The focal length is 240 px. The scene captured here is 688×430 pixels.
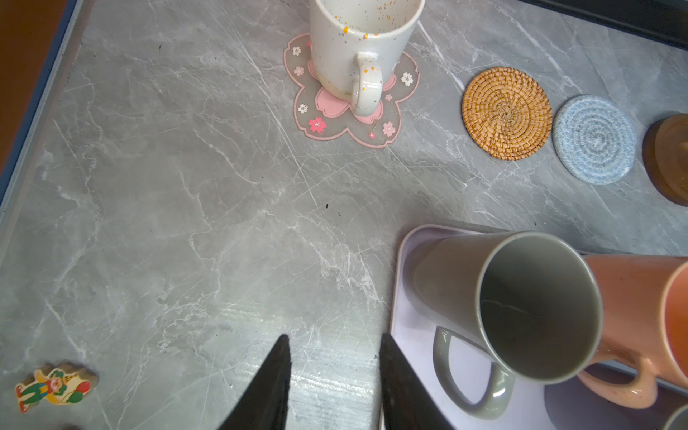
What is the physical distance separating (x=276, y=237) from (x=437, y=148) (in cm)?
20.1

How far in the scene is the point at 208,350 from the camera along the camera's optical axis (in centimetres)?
22.7

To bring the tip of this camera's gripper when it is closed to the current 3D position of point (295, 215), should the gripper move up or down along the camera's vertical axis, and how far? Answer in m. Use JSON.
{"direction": "up", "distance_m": 0.047}

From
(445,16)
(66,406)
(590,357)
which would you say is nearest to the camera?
(590,357)

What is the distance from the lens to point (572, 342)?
0.148m

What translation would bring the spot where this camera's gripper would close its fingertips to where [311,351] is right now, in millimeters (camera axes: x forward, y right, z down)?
(141, -23, 77)

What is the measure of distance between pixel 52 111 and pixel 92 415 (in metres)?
0.274

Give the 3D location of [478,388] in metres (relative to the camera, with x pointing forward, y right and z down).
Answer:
(0.243, 0.145, 0.168)

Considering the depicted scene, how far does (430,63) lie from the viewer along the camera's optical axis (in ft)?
0.947

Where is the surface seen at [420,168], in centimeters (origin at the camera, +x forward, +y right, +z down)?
(27.0, 9.5, -4.5)

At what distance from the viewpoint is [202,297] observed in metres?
0.232

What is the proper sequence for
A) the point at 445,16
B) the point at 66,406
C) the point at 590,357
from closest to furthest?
the point at 590,357, the point at 66,406, the point at 445,16

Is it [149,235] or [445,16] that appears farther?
[445,16]

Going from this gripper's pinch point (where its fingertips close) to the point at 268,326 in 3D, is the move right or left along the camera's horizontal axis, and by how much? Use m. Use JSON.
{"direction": "left", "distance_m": 0.064}

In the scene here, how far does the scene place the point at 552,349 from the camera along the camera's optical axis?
15.3cm

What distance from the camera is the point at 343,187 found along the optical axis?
259mm

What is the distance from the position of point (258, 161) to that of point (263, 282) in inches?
4.58

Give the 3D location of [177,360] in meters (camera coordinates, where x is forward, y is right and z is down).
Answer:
(0.223, -0.146, 0.129)

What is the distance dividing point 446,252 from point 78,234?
0.336 metres

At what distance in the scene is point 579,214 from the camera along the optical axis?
11.07 inches

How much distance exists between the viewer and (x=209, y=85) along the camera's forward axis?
0.260 meters

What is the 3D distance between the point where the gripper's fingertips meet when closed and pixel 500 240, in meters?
0.116

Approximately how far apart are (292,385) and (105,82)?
0.344m

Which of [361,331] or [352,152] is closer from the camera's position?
[361,331]

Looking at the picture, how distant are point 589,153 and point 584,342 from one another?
0.822 feet

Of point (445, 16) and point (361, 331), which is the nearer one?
point (361, 331)

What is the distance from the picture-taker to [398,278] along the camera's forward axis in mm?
239
